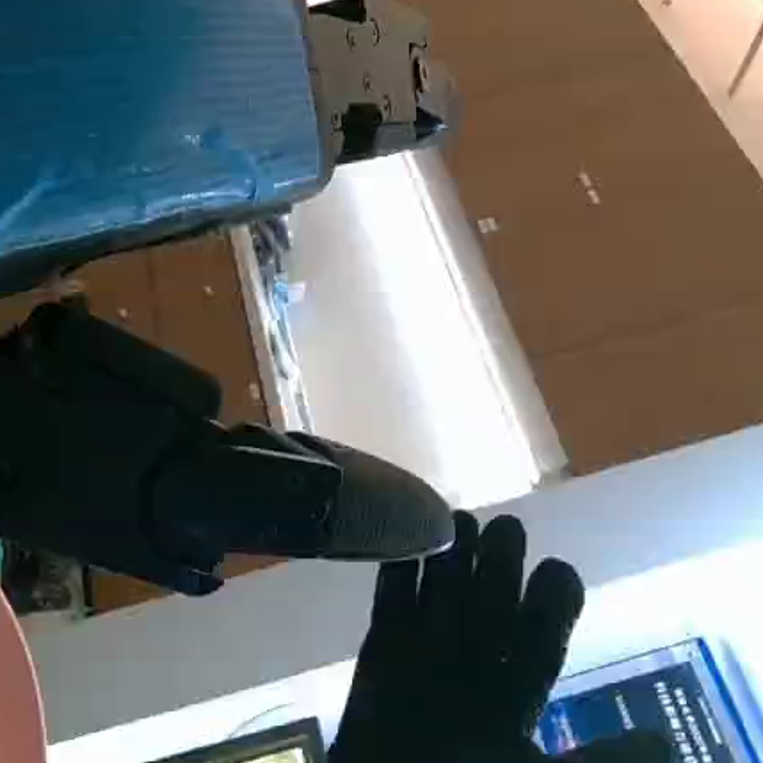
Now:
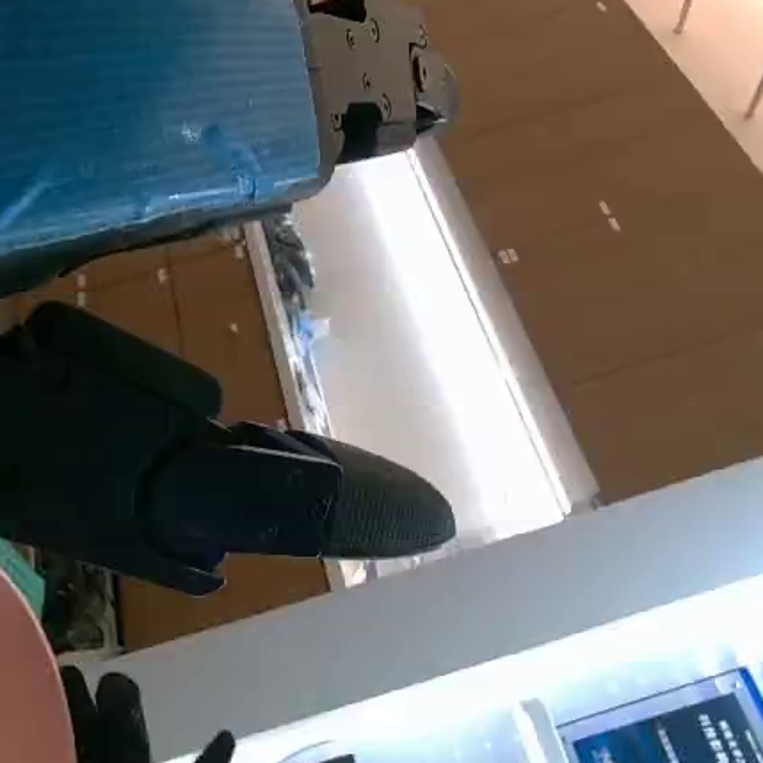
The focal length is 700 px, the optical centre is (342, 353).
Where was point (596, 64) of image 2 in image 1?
[583, 33]
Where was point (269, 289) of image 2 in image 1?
[245, 251]
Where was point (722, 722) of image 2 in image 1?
[678, 690]
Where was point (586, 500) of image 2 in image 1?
[555, 471]
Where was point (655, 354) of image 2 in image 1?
[629, 329]
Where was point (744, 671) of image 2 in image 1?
[701, 641]
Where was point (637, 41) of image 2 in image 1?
[626, 11]
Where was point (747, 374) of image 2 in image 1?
[718, 351]
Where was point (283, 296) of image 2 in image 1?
[259, 258]
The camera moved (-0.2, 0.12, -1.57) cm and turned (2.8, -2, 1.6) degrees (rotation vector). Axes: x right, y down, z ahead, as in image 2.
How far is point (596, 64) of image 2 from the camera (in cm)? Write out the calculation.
In image 1: (583, 33)
Lens distortion: small
Corrected for the turn = (583, 33) rotated by (-2.8, 2, -1.6) degrees = (597, 63)
Shift in x = 597 − 596 = 1 px, too small to triangulate
Depth ≈ 237.0 cm
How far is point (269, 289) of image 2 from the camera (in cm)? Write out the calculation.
In image 1: (245, 251)
Lens distortion: small
Corrected for the turn = (245, 251) rotated by (-2.8, 2, -1.6) degrees = (268, 288)
Shift in x = 268 − 269 = -1 px, too small to triangulate
Depth ≈ 219.3 cm
